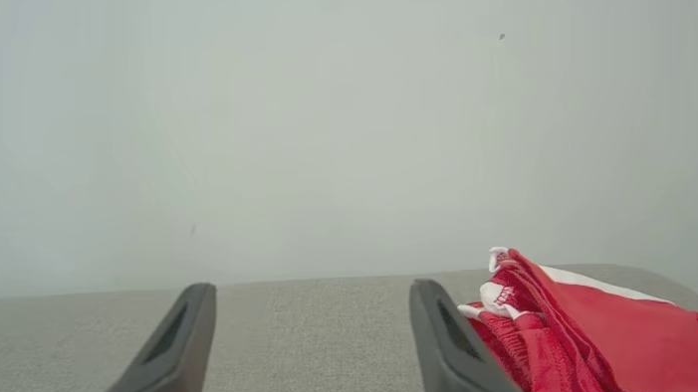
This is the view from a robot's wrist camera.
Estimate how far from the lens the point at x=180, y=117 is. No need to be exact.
59 centimetres
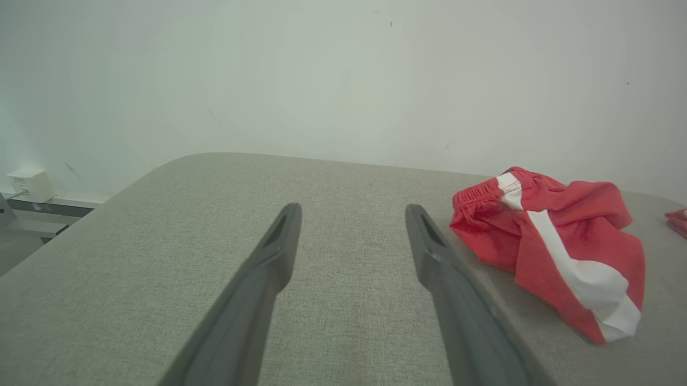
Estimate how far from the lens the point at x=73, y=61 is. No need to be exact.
58 centimetres
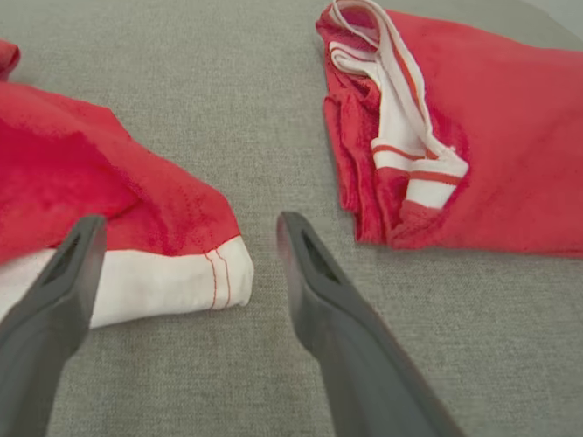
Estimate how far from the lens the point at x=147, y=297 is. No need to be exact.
15 centimetres
